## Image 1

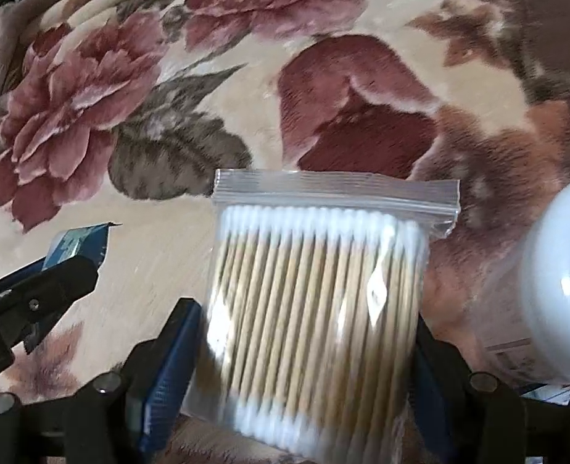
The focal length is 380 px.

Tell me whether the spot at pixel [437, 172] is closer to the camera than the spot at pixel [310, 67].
Yep
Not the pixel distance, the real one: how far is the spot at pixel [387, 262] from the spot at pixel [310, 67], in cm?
Straight line: 39.6 centimetres.
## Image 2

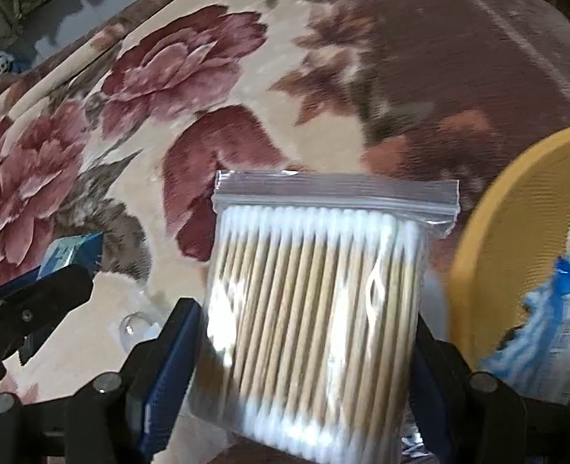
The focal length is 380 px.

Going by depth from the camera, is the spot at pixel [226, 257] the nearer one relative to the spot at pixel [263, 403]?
Nope
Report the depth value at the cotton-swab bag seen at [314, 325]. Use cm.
About 9.9 centimetres.
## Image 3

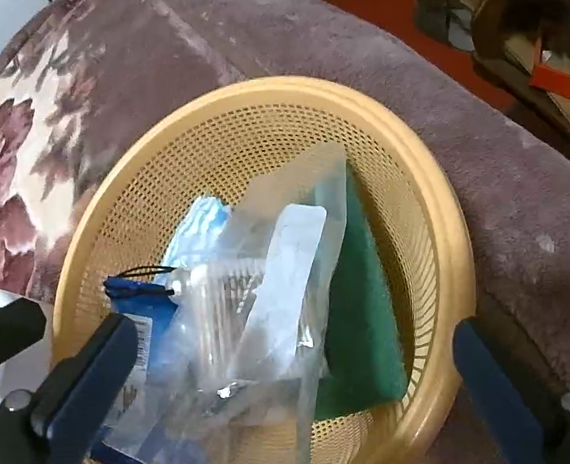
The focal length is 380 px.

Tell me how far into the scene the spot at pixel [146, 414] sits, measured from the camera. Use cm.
18.8 centimetres.
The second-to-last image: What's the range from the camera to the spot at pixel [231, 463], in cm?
27.8 centimetres, roughly.
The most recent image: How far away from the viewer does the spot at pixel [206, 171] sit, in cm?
29.3 centimetres from the camera.
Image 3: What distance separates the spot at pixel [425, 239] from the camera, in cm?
Around 16.4 centimetres.
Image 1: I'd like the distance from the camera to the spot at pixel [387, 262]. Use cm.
Roughly 9.4 centimetres from the viewpoint.
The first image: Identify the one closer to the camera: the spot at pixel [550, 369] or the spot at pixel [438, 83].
It looks like the spot at pixel [550, 369] is nearer.
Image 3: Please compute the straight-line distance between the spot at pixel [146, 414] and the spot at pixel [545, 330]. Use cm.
About 25.2 centimetres apart.
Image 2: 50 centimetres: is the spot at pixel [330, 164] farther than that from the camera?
Nope
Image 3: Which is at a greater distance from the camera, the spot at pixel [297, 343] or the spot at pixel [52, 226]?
Probably the spot at pixel [52, 226].
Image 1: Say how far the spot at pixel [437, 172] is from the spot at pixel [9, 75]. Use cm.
Just about 105.4 centimetres.
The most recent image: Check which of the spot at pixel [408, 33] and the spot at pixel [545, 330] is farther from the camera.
The more distant is the spot at pixel [408, 33].
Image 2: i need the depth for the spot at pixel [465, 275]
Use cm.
The camera is 20.0 centimetres from the spot at pixel [465, 275].
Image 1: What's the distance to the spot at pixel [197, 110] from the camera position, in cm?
I'd estimate 46.9 centimetres.
